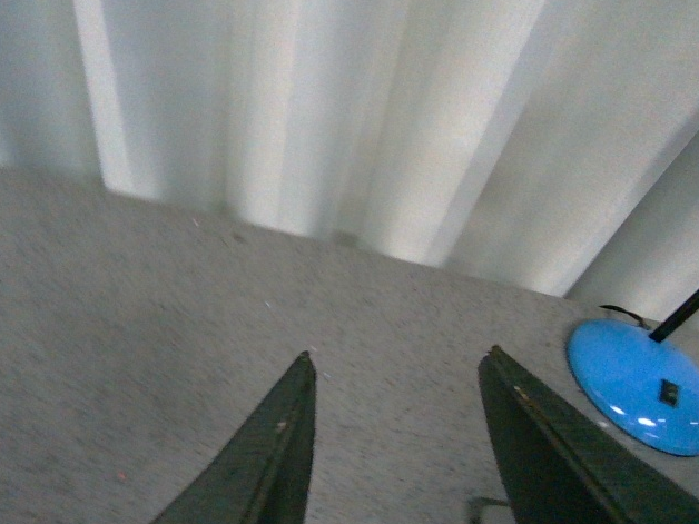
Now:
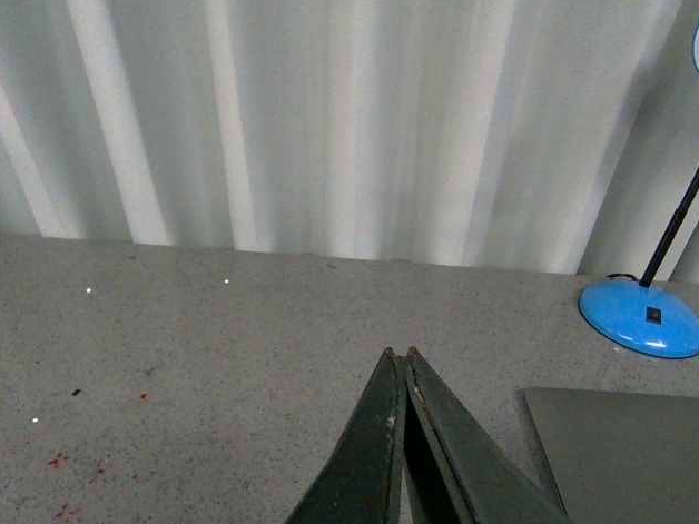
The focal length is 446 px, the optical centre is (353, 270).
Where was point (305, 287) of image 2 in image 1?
[189, 269]
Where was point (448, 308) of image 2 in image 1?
[392, 334]
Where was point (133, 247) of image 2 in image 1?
out of view
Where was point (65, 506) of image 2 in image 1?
out of view
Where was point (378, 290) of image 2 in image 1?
[299, 290]
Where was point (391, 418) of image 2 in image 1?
on the gripper
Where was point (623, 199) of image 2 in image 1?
[652, 214]
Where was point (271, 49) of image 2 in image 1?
out of view
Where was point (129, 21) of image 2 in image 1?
out of view
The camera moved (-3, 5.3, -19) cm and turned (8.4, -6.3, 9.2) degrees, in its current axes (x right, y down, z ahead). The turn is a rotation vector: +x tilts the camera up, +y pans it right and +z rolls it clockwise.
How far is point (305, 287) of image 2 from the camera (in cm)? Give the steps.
Same point in image 1: (189, 269)
Lens distortion: small
With the camera's turn undone = (189, 269) rotated by (-8.4, 6.3, -9.2) degrees = (248, 356)
Disparity in y = 356 - 287 = 69 px
Pixels from centre = 356 - 270 = 86 px
Depth = (focal length · move down - pixels from centre · move ahead) / disparity = (446 · 5.3 - 86 · (-19)) / 69 = (2363.8 - (-1634)) / 69 = 3997.8 / 69 = 57.9 cm
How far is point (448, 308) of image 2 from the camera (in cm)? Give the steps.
Same point in image 1: (392, 334)
Lens distortion: small
With the camera's turn undone = (392, 334) rotated by (-8.4, 6.3, -9.2) degrees = (460, 393)
Disparity in y = 393 - 308 = 85 px
Pixels from centre = 393 - 270 = 123 px
Depth = (focal length · move down - pixels from centre · move ahead) / disparity = (446 · 5.3 - 123 · (-19)) / 85 = (2363.8 - (-2337)) / 85 = 4700.8 / 85 = 55.3 cm
